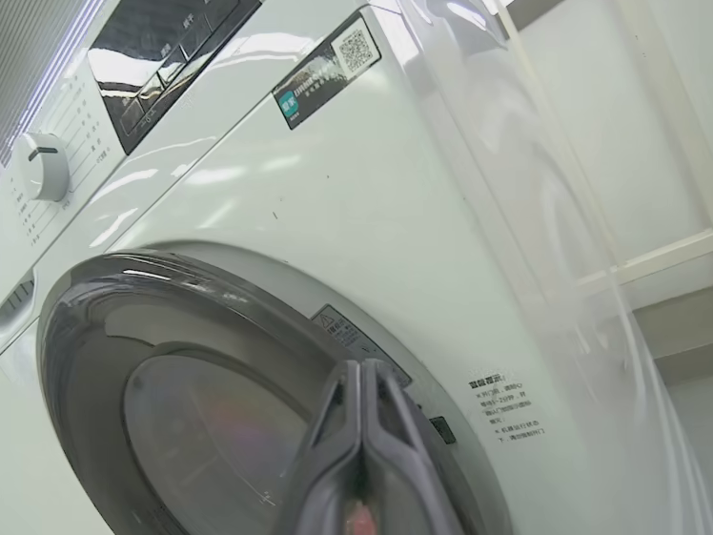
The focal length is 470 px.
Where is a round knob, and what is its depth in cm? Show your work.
Position in the image: (42, 167)
Endpoints: (41, 133), (41, 199)
Size in the image = 199 - 133 = 66 px
Physical size ~ 4.3 cm
Distance = focal length * physical size / size in the image = 470 * 4.3 / 66 = 30.6 cm
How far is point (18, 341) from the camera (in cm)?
42.1
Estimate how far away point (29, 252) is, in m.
0.364
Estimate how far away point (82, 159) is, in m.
0.307
